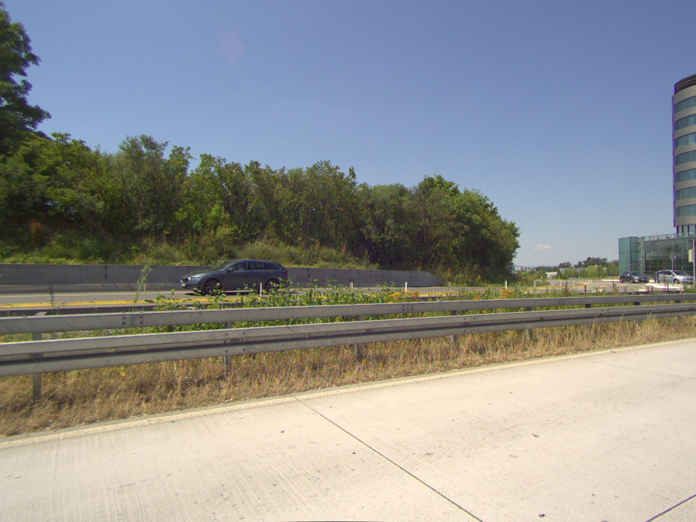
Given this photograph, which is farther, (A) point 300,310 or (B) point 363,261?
(B) point 363,261

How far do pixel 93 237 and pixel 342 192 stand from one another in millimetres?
15214

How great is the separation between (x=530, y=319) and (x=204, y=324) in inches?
230

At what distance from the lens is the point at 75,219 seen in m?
19.8

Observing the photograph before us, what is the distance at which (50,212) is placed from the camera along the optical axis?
1909cm

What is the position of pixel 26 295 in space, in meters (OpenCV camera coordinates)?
(-10.87, 1.10, 14.19)

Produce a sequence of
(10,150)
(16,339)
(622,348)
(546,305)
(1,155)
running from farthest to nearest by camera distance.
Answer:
1. (1,155)
2. (10,150)
3. (546,305)
4. (622,348)
5. (16,339)

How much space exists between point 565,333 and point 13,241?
20271mm

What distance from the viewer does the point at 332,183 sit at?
2925 centimetres

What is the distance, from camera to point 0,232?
57.1 feet

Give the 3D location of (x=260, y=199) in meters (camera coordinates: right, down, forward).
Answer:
(-5.47, -3.69, 26.60)

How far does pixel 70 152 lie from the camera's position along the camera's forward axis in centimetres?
1949

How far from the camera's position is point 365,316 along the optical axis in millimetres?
7361

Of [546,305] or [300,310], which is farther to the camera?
[546,305]

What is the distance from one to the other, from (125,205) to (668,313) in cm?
2219

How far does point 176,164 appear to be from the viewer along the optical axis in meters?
22.7

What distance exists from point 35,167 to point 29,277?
5203 mm

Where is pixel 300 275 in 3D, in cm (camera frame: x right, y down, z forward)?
(-218, 61, 1959)

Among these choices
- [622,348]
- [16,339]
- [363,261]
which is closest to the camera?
[16,339]

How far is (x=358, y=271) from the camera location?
26899 millimetres

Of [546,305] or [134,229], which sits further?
[134,229]

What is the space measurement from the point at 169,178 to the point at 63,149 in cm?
504

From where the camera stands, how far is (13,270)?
52.6ft
